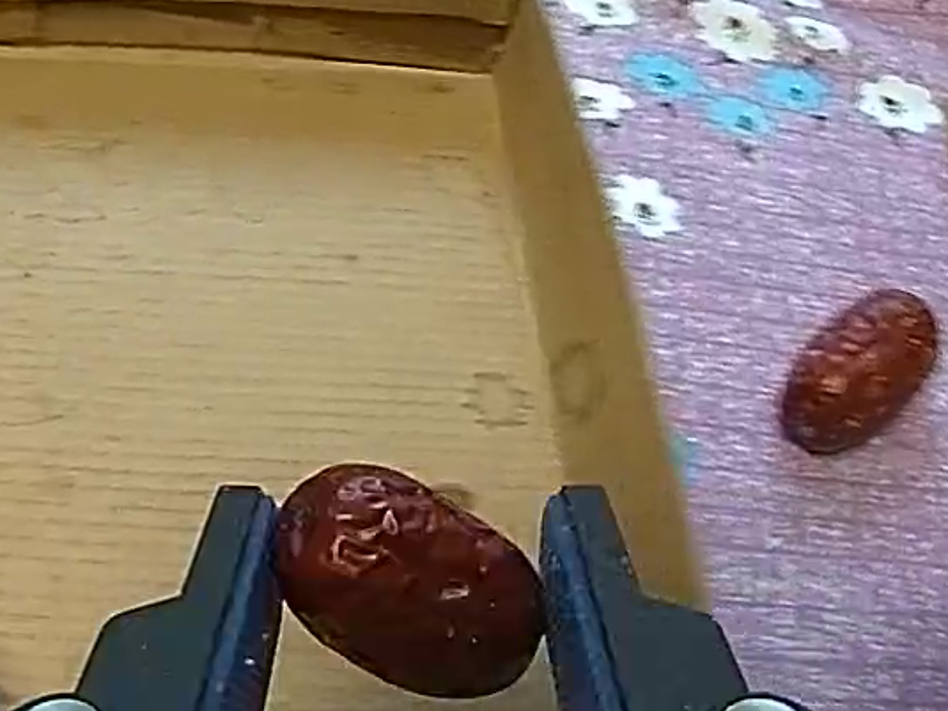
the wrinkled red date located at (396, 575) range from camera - 10.8cm
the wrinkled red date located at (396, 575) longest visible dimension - 3.1cm
